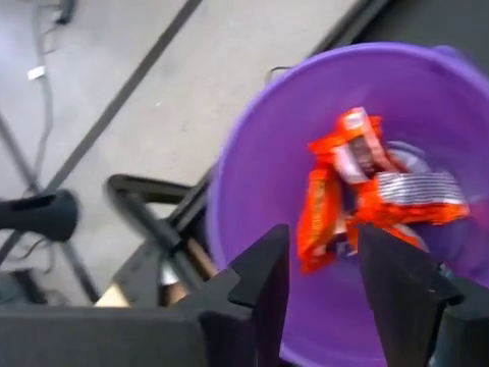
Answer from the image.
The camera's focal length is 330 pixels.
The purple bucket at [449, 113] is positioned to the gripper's right.
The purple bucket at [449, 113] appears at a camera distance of 168 millimetres.
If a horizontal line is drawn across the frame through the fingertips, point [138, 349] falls below it.
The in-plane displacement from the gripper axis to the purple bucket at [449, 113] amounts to 69 millimetres right and 33 millimetres up.
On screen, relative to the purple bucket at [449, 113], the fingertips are lower.
